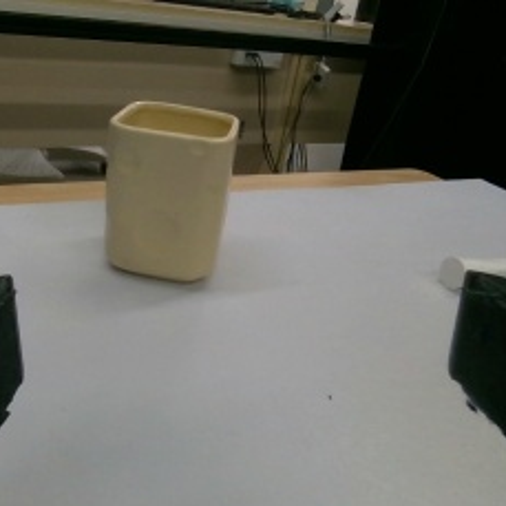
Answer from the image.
Prompt: How wide does the cup measure?
(1) 8 centimeters
(2) 15 centimeters
Response: (1)

Prompt: Check the length of the cup.
(1) 6 centimeters
(2) 13 centimeters
Response: (2)

Prompt: Can you tell how far the cup is from the camera?
(1) 31 centimeters
(2) 53 centimeters
(3) 18 centimeters
Response: (1)

